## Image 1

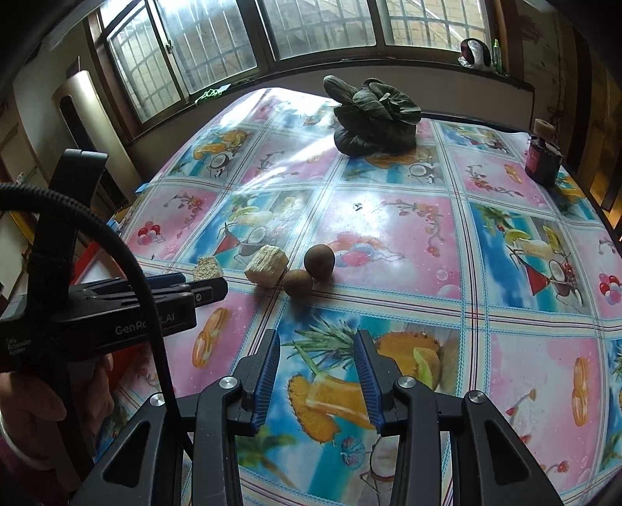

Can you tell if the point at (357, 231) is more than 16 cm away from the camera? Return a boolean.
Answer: true
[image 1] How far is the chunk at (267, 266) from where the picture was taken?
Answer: 17.5 cm
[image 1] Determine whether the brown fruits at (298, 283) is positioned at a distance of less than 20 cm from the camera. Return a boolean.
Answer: true
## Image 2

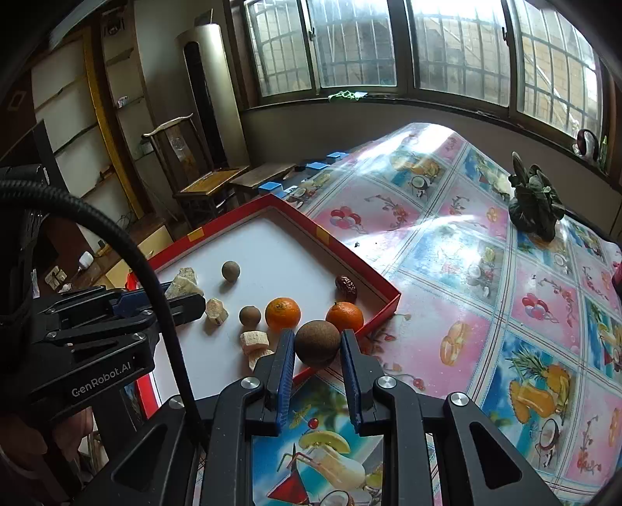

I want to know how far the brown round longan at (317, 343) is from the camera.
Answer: 11.1 cm
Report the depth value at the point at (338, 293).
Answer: 25.3 cm
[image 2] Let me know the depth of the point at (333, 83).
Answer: 127.5 cm
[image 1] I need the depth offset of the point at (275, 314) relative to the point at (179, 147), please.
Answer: -112.5 cm
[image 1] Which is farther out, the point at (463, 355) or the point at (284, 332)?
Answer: the point at (284, 332)
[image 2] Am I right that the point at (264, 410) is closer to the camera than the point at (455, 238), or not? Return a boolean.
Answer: true
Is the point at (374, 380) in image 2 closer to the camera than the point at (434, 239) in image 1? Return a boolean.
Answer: true
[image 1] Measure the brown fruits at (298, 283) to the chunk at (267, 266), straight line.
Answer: 2.8 cm
